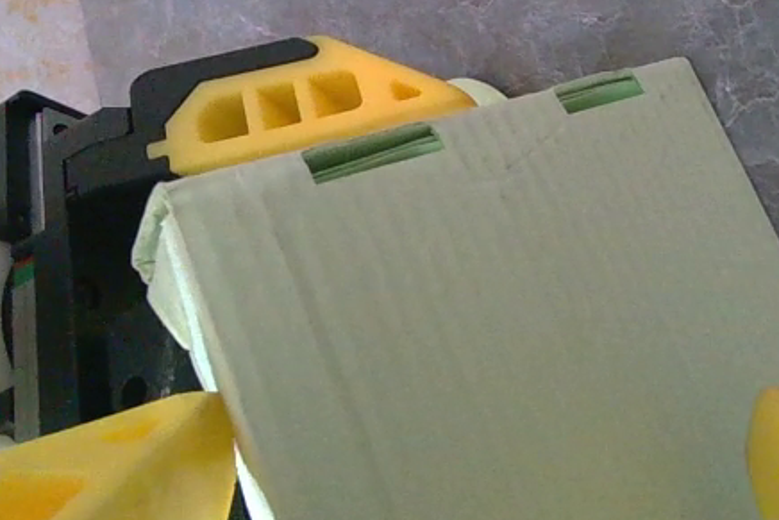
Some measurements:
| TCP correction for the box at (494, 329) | right: 0.1cm, up: 0.6cm |
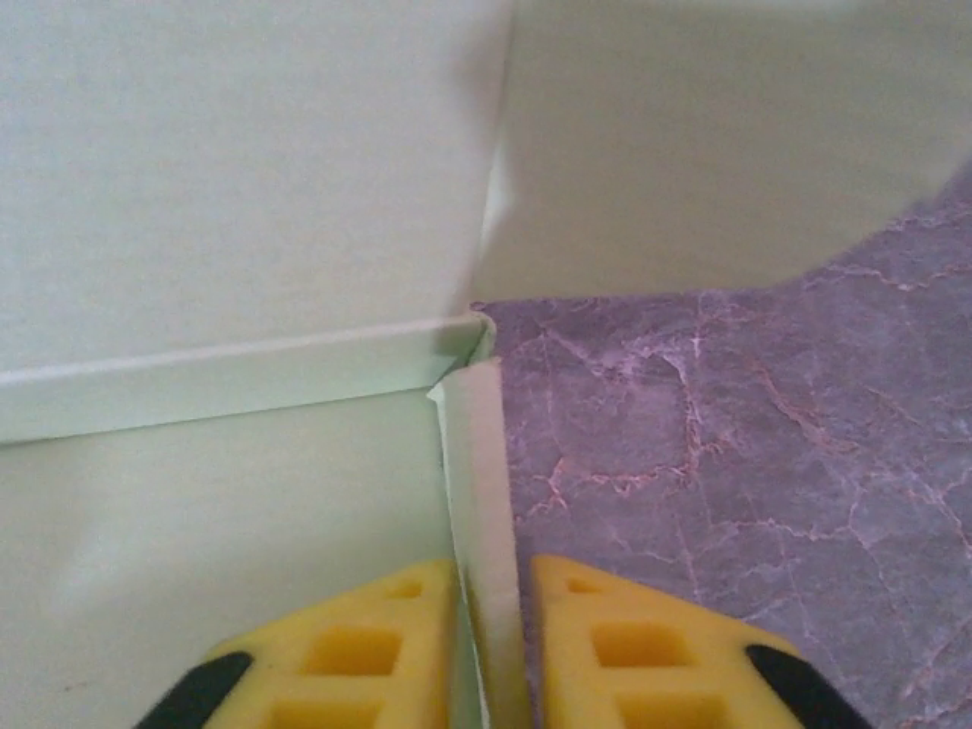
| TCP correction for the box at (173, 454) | left: 5.8cm, up: 1.1cm |
